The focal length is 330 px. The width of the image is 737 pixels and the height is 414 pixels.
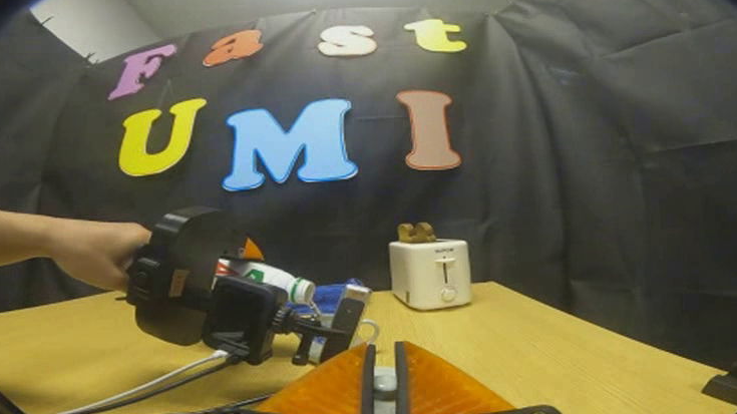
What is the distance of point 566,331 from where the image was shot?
34.3 centimetres

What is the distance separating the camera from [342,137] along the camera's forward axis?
0.813 meters

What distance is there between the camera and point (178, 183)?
81.4 centimetres

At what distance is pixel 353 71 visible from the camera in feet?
2.819

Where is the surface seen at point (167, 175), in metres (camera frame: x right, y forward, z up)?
(-0.601, 0.817, 0.118)

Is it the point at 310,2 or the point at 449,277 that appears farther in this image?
the point at 310,2

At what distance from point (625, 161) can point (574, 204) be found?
0.580 ft

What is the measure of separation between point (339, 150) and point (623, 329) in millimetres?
841

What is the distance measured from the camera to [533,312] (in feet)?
1.519

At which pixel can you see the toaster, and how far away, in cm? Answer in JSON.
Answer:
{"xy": [431, 272], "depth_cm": 56.1}

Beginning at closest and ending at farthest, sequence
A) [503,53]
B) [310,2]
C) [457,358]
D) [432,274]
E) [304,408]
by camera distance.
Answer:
[304,408], [457,358], [432,274], [503,53], [310,2]

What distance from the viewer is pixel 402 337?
1.416 ft

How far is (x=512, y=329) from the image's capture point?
40.1 centimetres

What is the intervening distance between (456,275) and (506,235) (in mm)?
295

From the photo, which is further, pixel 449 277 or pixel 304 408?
pixel 449 277

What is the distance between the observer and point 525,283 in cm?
71.8

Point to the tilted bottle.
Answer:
(267, 275)

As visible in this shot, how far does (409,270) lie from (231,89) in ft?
2.663

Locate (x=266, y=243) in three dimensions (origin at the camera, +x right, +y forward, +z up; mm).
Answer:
(-268, 795, -105)
